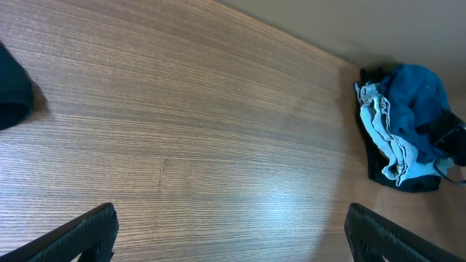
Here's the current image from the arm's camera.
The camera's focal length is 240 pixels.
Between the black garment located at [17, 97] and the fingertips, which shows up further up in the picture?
The black garment located at [17, 97].

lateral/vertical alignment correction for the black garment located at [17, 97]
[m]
0.200 m left, 0.005 m up.

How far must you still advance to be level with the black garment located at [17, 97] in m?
Roughly 0.138 m.

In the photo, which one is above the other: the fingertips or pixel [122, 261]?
The fingertips.

